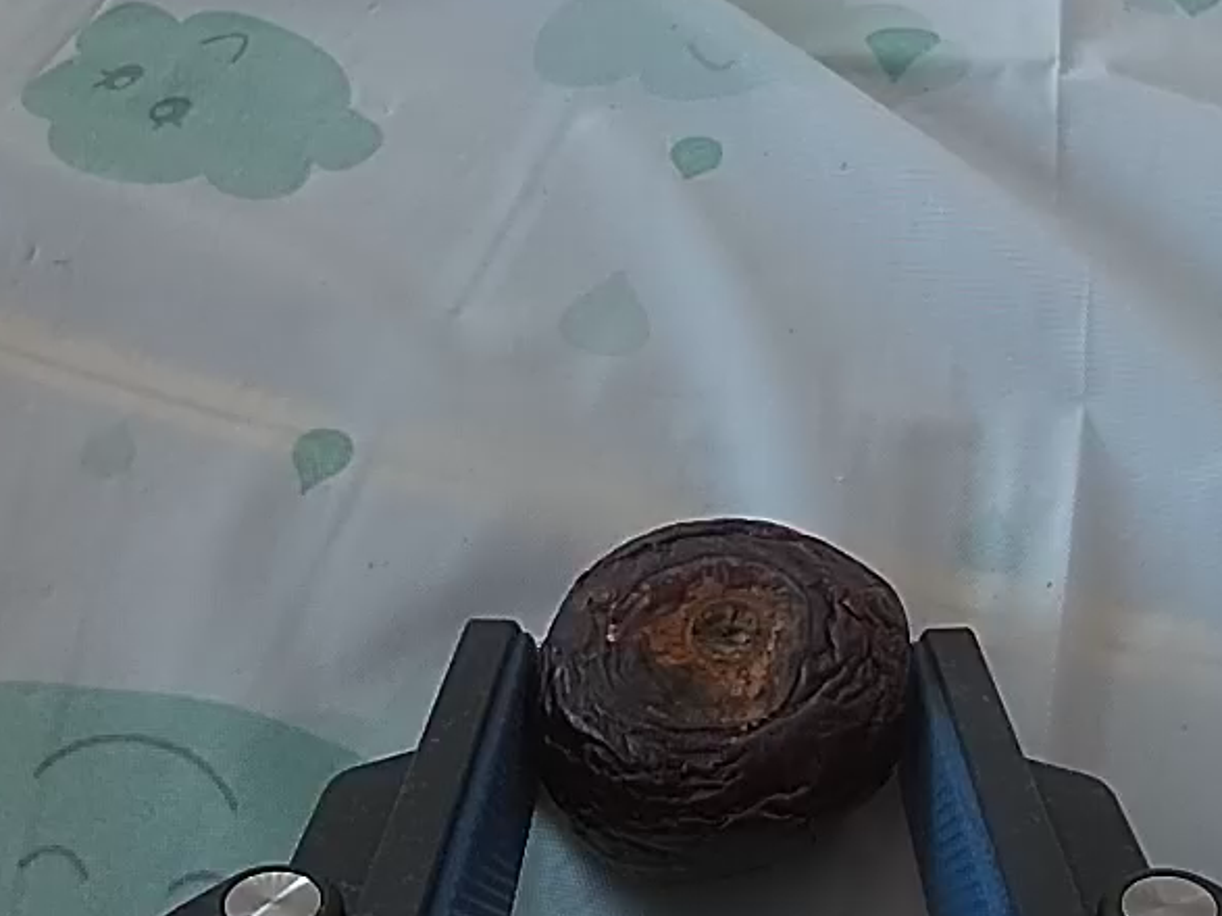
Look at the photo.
**How wide does the hand have to open to take the dark wrinkled fruit at pixel 723,671? Reply in plain English.**
The breadth of the dark wrinkled fruit at pixel 723,671 is about 3.2 cm.

**How far back from the lens is the dark wrinkled fruit at pixel 723,671? Reply in plain English.**
The camera is separated from the dark wrinkled fruit at pixel 723,671 by 10.9 cm.

